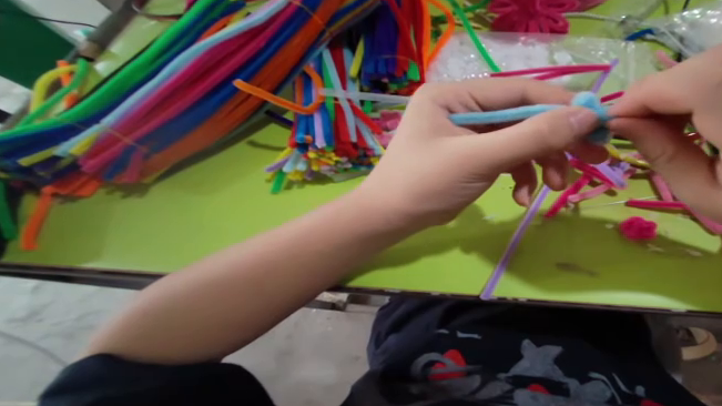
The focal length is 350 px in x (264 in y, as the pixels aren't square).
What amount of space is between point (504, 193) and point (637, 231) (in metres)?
0.107

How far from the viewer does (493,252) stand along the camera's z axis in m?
0.228

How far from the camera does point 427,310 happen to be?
39.9 cm

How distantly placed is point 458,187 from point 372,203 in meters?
0.045

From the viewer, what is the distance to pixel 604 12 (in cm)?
34.5

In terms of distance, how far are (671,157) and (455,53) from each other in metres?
0.288

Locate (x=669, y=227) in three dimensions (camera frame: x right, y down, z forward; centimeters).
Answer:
(21.3, 1.9, 19.3)

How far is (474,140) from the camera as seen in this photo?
0.460ft

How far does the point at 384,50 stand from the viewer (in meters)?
0.341

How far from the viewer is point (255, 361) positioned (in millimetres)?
1117

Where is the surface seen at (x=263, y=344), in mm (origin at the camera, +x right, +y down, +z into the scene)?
(-289, 577, 1169)

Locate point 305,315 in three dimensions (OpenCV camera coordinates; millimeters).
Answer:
(-172, 474, 1177)

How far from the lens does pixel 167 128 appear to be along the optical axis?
0.355 meters

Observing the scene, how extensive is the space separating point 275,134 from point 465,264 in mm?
247

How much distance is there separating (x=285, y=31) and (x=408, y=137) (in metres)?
0.239

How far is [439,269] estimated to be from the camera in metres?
0.238

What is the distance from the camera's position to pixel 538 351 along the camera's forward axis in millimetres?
255
